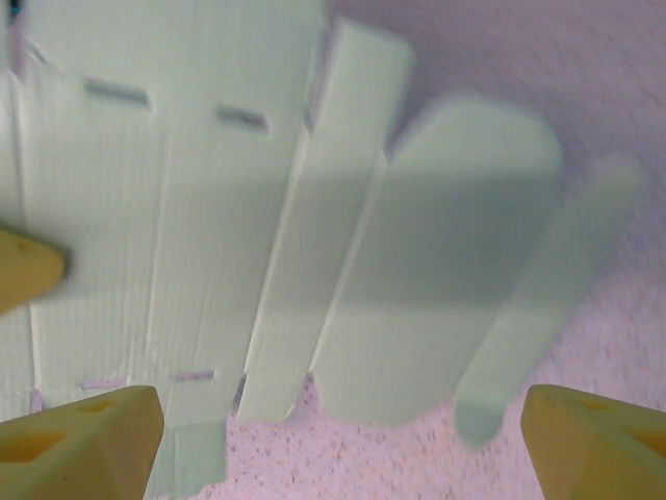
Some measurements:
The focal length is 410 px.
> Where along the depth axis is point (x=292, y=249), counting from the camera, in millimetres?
201 millimetres
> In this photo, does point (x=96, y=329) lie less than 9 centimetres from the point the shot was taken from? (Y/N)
N
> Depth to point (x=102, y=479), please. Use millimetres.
73 millimetres
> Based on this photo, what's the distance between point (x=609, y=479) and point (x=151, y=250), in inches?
6.7 inches
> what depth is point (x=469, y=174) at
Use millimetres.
200 millimetres
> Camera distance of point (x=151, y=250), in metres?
0.177 metres
